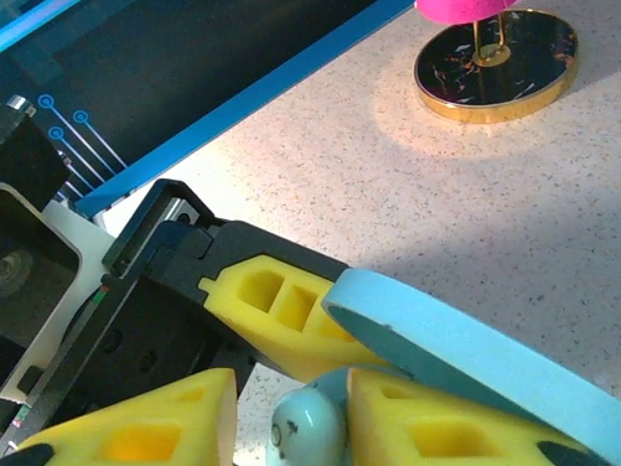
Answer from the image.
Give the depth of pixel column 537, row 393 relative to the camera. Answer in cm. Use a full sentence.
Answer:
Pixel column 537, row 393 has a depth from the camera of 6.7 centimetres.
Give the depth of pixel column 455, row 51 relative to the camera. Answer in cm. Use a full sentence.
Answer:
Pixel column 455, row 51 has a depth from the camera of 51.6 centimetres.
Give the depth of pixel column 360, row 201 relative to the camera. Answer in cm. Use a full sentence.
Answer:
Pixel column 360, row 201 has a depth from the camera of 46.9 centimetres.
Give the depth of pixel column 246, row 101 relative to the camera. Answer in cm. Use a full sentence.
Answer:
Pixel column 246, row 101 has a depth from the camera of 64.4 centimetres.
